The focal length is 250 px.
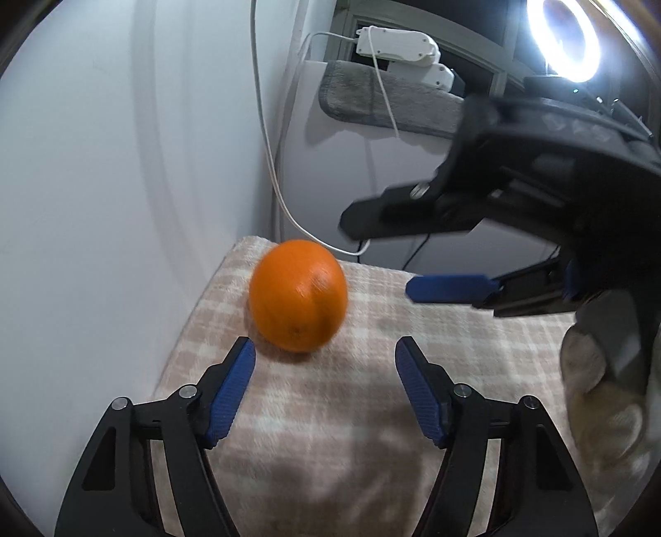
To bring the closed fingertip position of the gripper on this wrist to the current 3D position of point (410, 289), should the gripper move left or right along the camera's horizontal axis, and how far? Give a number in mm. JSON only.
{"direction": "right", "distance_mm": 54}

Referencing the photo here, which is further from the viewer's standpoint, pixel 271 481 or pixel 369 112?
pixel 369 112

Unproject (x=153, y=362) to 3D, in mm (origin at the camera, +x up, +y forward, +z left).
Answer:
(-53, 121, 104)

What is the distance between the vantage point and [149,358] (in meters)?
0.117

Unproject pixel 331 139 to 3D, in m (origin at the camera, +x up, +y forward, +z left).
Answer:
(0.187, 0.316, -0.007)

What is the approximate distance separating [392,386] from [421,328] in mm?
62

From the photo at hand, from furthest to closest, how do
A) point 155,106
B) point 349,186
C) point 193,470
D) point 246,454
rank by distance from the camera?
point 349,186
point 246,454
point 155,106
point 193,470

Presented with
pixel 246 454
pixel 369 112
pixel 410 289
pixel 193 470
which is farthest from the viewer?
pixel 369 112

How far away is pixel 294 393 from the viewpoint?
14.3 cm

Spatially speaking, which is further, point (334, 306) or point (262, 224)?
point (262, 224)

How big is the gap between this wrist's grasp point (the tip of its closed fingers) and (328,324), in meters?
0.015

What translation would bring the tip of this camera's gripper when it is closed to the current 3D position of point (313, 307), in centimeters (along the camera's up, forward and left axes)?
(1.7, 0.6, 0.7)

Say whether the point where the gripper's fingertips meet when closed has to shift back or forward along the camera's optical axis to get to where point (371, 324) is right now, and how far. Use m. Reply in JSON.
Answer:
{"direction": "forward", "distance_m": 0.064}

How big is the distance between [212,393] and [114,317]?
2.54 inches

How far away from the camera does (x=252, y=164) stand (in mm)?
252

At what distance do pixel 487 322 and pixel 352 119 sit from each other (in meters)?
0.291

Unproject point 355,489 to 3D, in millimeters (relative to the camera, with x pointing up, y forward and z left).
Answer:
(-117, 101, -16)

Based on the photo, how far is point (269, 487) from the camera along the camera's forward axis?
0.097 metres

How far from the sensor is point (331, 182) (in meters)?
0.359

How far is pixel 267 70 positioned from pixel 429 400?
11.60 inches

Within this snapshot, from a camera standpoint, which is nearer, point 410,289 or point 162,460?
point 162,460

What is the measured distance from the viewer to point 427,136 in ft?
0.967

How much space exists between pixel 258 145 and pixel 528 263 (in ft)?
1.747

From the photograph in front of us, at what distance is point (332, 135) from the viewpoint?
0.313m

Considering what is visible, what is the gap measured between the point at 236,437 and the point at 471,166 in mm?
162

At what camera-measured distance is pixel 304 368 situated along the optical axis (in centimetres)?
15.8

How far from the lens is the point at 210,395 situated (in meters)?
0.071
